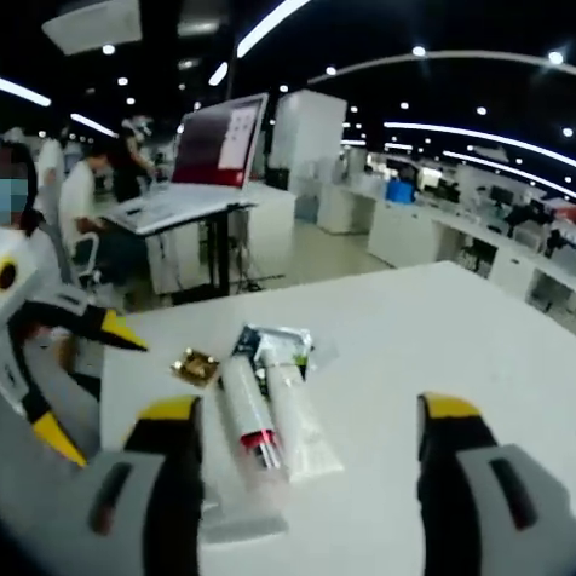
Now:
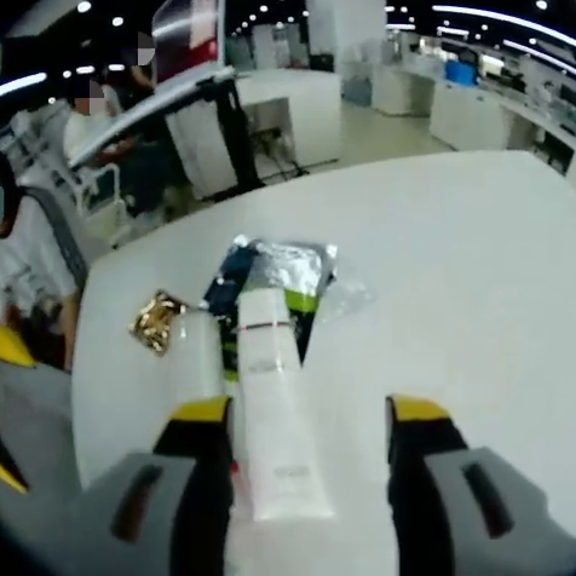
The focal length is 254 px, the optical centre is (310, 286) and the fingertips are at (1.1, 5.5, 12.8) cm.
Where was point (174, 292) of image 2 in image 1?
[201, 350]
